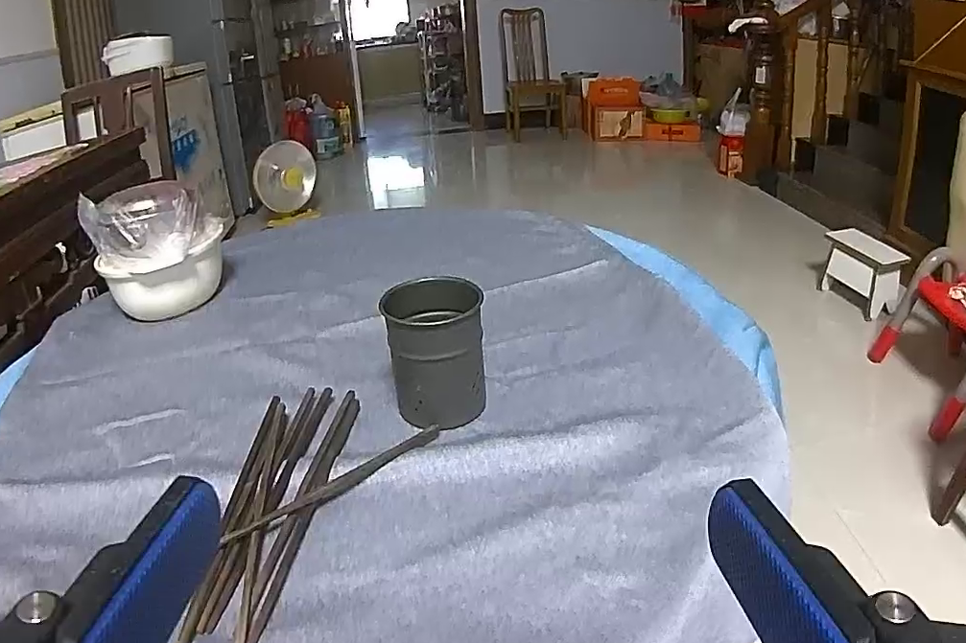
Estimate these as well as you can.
Teleop here, how wide is the metal holder seen at (434, 352) so I can set the jaws?
Options: 3.9 centimeters | 7.2 centimeters | 2.1 centimeters
7.2 centimeters

Sanity check: how long is the metal holder seen at (434, 352) really?
Options: 2.6 centimeters | 4.3 centimeters | 12.2 centimeters | 7.2 centimeters
12.2 centimeters

